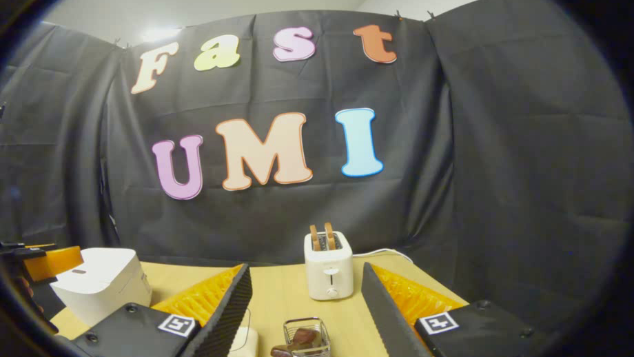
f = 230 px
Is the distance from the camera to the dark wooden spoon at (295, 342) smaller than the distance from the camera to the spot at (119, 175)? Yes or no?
Yes
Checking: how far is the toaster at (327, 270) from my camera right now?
Around 0.514 meters
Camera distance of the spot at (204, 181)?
Around 0.837 meters
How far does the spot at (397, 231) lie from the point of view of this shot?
Around 0.863 meters
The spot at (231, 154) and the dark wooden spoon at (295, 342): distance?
Around 0.776 meters
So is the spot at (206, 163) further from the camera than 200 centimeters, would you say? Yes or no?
No
